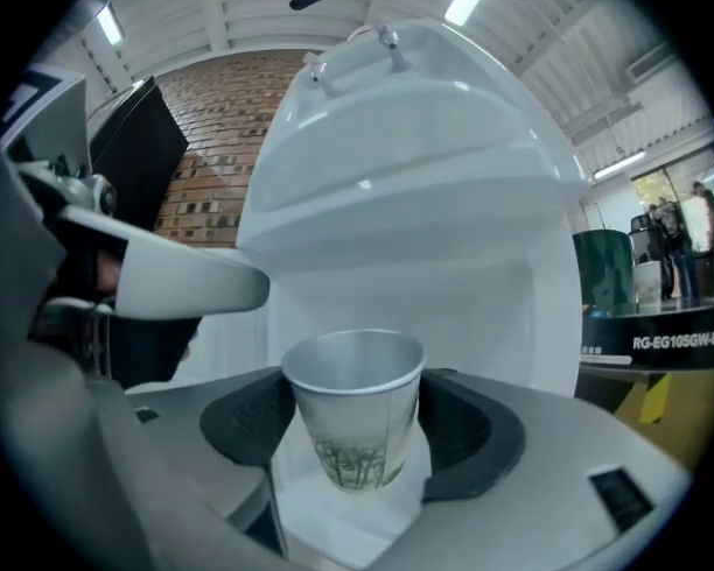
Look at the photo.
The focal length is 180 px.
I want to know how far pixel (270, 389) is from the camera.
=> 62 mm
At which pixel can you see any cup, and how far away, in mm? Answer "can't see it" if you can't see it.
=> (352, 407), 57 mm
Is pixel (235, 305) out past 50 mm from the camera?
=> yes
